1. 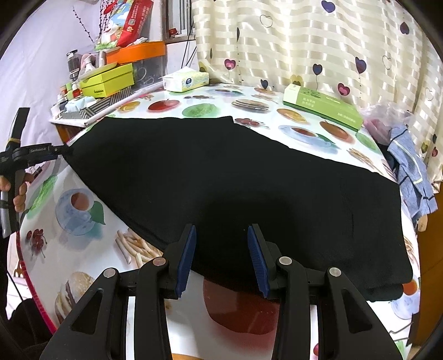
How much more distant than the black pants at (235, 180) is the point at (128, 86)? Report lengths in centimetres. 33.6
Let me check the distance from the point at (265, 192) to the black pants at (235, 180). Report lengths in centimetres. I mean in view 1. 3.5
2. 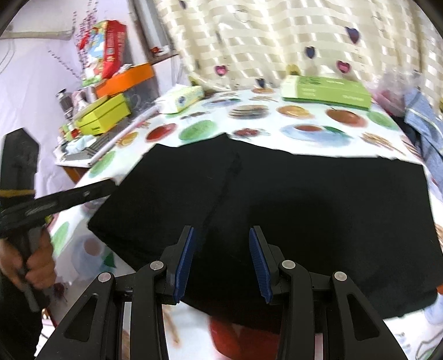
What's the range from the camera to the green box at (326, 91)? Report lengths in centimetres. 33.6
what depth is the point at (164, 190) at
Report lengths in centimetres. 22.1
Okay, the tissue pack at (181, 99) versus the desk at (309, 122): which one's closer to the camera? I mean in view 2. desk
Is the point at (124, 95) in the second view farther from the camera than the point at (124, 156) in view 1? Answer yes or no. Yes.
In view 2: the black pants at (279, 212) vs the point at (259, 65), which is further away point at (259, 65)
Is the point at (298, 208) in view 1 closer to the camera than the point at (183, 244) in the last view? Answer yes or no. No.
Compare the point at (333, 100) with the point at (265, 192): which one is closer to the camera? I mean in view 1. point at (265, 192)
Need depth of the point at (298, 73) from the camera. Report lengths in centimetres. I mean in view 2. 47.1
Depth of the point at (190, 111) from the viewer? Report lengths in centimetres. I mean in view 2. 49.0
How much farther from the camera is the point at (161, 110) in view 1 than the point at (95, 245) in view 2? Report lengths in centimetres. 16.8
